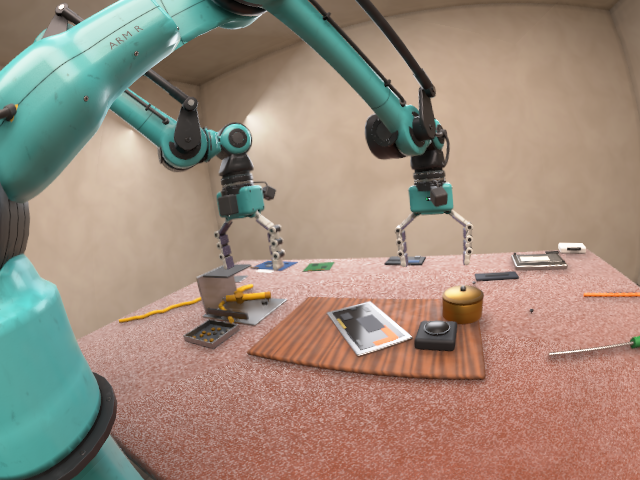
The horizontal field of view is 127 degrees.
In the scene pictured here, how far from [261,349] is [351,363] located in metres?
0.235

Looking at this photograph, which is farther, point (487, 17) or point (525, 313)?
point (487, 17)

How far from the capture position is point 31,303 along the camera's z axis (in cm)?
11.0

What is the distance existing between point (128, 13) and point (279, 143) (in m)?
2.744

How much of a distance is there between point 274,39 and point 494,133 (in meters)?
2.145

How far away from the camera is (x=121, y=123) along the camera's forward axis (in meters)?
2.122

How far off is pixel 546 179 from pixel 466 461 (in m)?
2.404

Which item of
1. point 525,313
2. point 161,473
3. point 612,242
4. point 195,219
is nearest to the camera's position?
point 161,473

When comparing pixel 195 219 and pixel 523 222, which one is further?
pixel 195 219

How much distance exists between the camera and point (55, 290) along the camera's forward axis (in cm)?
14.5

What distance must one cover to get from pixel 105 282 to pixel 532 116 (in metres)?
3.839

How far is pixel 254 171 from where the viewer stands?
2949 millimetres

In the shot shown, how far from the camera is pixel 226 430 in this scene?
1.374 feet

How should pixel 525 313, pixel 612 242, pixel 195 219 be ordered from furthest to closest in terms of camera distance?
pixel 195 219, pixel 612 242, pixel 525 313

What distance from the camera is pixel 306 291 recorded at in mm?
1070

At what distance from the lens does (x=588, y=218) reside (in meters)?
1.713

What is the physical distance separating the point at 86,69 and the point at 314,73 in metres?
2.730

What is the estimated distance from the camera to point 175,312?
100.1 centimetres

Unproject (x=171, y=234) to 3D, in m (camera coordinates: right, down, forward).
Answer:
(-1.531, -0.057, 2.716)

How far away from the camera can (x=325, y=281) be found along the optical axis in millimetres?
1151

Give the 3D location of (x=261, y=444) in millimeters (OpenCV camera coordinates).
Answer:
(-96, 335, 385)

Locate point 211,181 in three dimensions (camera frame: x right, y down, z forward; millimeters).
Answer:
(-1292, -697, 3234)
